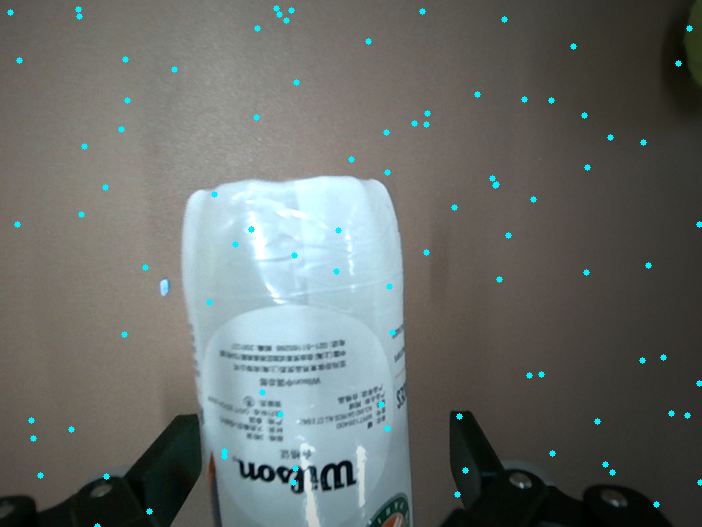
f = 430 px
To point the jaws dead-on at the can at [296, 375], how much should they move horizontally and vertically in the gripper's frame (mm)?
Left: 6 mm, up: 33 mm.
